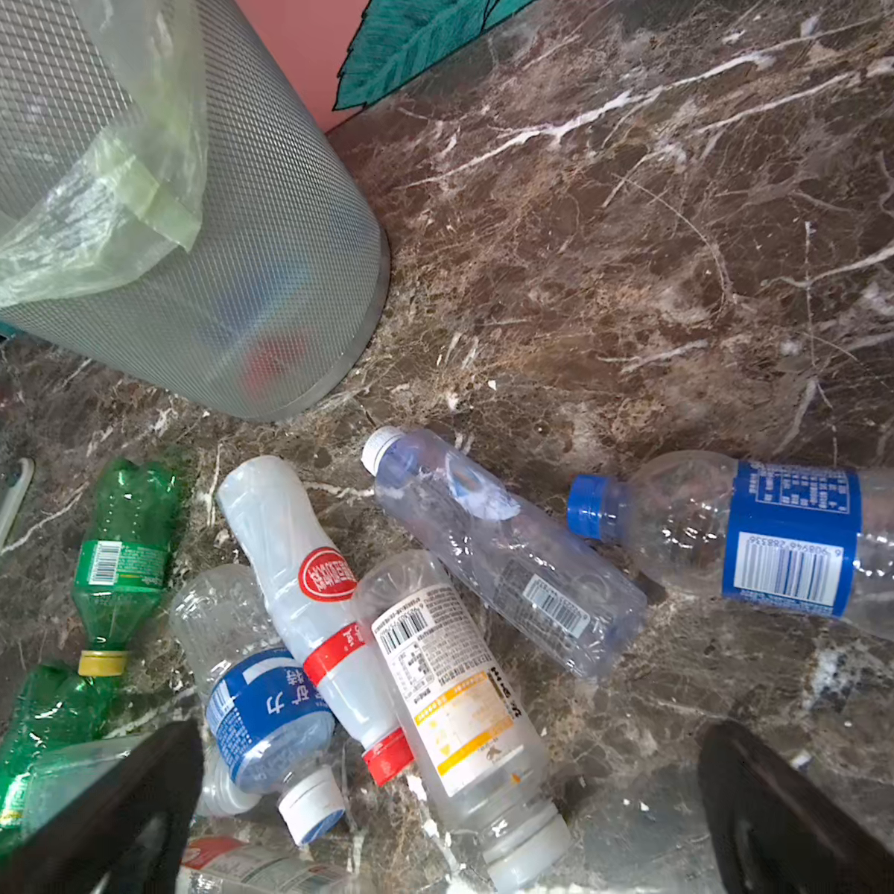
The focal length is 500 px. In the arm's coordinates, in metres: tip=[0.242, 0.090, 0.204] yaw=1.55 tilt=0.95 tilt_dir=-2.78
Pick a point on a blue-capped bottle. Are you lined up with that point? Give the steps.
Blue-capped bottle: pixel (882, 547)
Where the gripper would land, going straight down: (619, 708)
Gap right in the image ~ 0.109 m
Gap up in the image ~ 0.052 m
Image right, in the arm's axes = (cos(yaw), sin(yaw)) = (cos(1.55), sin(1.55)) = (0.021, 1.000)
Image up, in the arm's axes = (-sin(yaw), cos(yaw)) = (-1.000, 0.021)
Move = gap right * image right + gap up * image up = 0.109 * (0.021, 1.000) + 0.052 * (-1.000, 0.021) = (-0.050, 0.110) m
Goal = tip + move = (0.242, 0.090) + (-0.050, 0.110) = (0.192, 0.200) m
Length of the move = sqrt((-0.050)**2 + 0.110**2) = 0.121 m
Lined up (within 0.02 m)? 0.121 >= 0.02, so no
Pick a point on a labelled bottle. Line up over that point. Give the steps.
Labelled bottle: pixel (530, 569)
Where the gripper would land, going straight down: (619, 708)
Gap right in the image ~ -0.023 m
Gap up in the image ~ 0.059 m
Image right, in the arm's axes = (cos(yaw), sin(yaw)) = (cos(1.55), sin(1.55)) = (0.021, 1.000)
Image up, in the arm's axes = (-sin(yaw), cos(yaw)) = (-1.000, 0.021)
Move = gap right * image right + gap up * image up = -0.023 * (0.021, 1.000) + 0.059 * (-1.000, 0.021) = (-0.059, -0.022) m
Goal = tip + move = (0.242, 0.090) + (-0.059, -0.022) = (0.183, 0.068) m
Length of the move = sqrt((-0.059)**2 + (-0.022)**2) = 0.063 m
Already lined up (within 0.02 m)? 0.063 >= 0.02, so no
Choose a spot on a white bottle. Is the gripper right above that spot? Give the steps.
White bottle: pixel (301, 569)
Where the gripper would land, going straight down: (619, 708)
Gap right in the image ~ -0.166 m
Gap up in the image ~ 0.072 m
Image right, in the arm's axes = (cos(yaw), sin(yaw)) = (cos(1.55), sin(1.55)) = (0.021, 1.000)
Image up, in the arm's axes = (-sin(yaw), cos(yaw)) = (-1.000, 0.021)
Move = gap right * image right + gap up * image up = -0.166 * (0.021, 1.000) + 0.072 * (-1.000, 0.021) = (-0.075, -0.164) m
Goal = tip + move = (0.242, 0.090) + (-0.075, -0.164) = (0.167, -0.074) m
Length of the move = sqrt((-0.075)**2 + (-0.164)**2) = 0.180 m
Lined up (within 0.02 m)? 0.180 >= 0.02, so no
